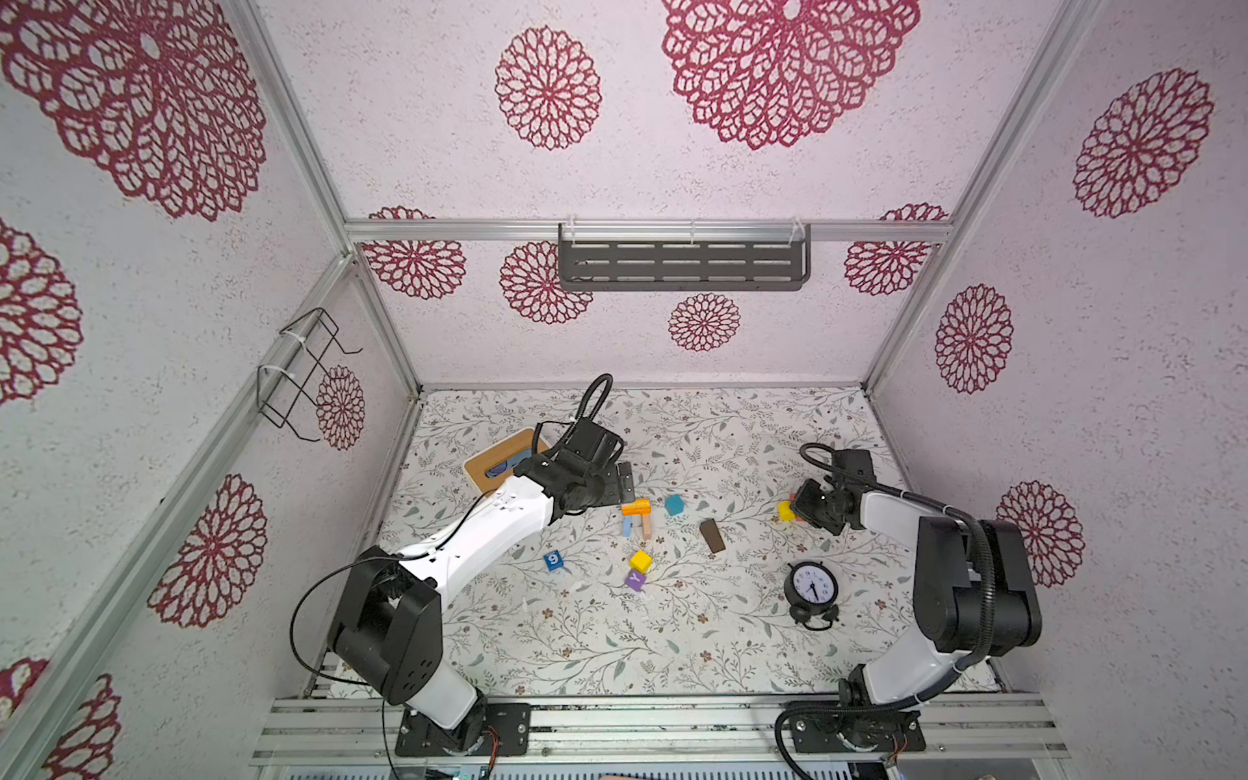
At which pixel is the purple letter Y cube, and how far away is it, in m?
(634, 579), 0.903 m
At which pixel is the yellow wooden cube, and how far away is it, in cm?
(641, 562), 91.4 cm
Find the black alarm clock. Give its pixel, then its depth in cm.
(810, 587), 87.5 cm
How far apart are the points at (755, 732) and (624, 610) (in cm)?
28.1
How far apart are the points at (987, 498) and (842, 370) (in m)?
0.472
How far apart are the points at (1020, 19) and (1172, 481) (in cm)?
69.5
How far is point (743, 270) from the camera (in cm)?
95.0
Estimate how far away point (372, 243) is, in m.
0.982
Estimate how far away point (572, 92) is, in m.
0.787
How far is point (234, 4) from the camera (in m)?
0.679
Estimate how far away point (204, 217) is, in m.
0.650
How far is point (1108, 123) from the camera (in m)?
0.675
